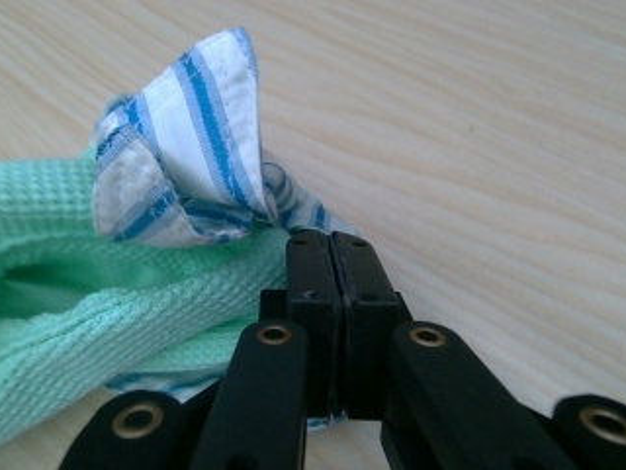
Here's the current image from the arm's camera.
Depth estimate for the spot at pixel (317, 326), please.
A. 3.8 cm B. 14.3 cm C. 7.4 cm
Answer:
C
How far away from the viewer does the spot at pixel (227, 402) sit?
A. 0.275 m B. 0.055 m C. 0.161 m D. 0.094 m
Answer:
B
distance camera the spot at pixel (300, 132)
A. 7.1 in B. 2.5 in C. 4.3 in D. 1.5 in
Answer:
A
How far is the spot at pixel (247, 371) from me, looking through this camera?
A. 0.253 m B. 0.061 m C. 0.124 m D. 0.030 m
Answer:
B
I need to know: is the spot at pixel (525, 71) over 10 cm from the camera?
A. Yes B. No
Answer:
A
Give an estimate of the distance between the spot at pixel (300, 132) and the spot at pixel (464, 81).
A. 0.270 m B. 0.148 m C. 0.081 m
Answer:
C
